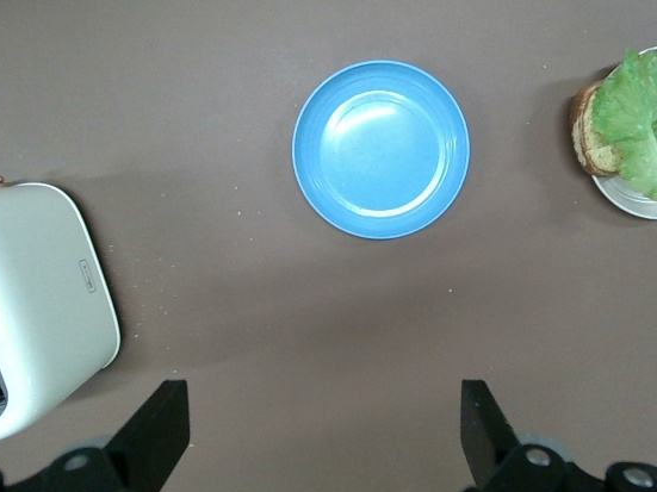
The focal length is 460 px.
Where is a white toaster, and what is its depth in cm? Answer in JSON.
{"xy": [45, 323], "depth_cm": 42.5}
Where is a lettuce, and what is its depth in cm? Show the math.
Location: (639, 101)
Edge pixels: (631, 187), (643, 54)
Apparent size = √((643 − 631)² + (187 − 54)²) = 134 px
Actual size ≈ 14.4 cm
Depth = focal length × actual size / apparent size = 460 × 14.4 / 134 = 49.4 cm
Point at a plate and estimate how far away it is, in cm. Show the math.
Location: (379, 132)
Edge pixels: (292, 150), (469, 150)
Apparent size = 469 − 292 = 177 px
Actual size ≈ 19.8 cm
Depth = focal length × actual size / apparent size = 460 × 19.8 / 177 = 51.5 cm
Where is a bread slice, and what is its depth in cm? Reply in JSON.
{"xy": [599, 156], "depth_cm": 50.1}
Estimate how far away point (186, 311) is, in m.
0.557
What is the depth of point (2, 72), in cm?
51.6
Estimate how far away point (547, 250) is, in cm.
56.0
